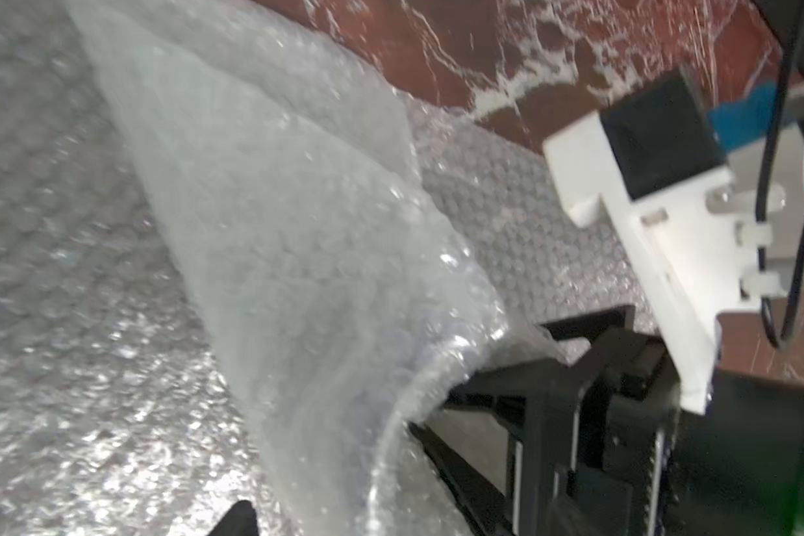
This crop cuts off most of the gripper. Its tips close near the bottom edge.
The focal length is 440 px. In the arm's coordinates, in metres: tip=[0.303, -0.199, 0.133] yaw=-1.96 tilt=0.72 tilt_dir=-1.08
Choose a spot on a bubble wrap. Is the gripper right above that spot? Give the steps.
Bubble wrap: pixel (19, 455)
Going straight down, the gripper lands at: (275, 403)
Error right in the picture ≈ -0.089 m
Error up in the picture ≈ -0.007 m
Picture right, in the arm's axes = (cos(yaw), sin(yaw)) = (cos(-1.96), sin(-1.96)) = (-0.379, -0.925)
Picture up, in the arm's axes = (-sin(yaw), cos(yaw)) = (0.925, -0.379)
Move = error right × picture right + error up × picture up = -0.089 × (-0.379, -0.925) + (-0.007) × (0.925, -0.379) = (0.027, 0.085) m
Target = tip + move = (0.303, -0.199) + (0.027, 0.085) = (0.330, -0.114) m
Distance to move = √(0.027² + 0.085²) = 0.089 m
Lined up (within 0.02 m)? 0.089 ≥ 0.02, so no
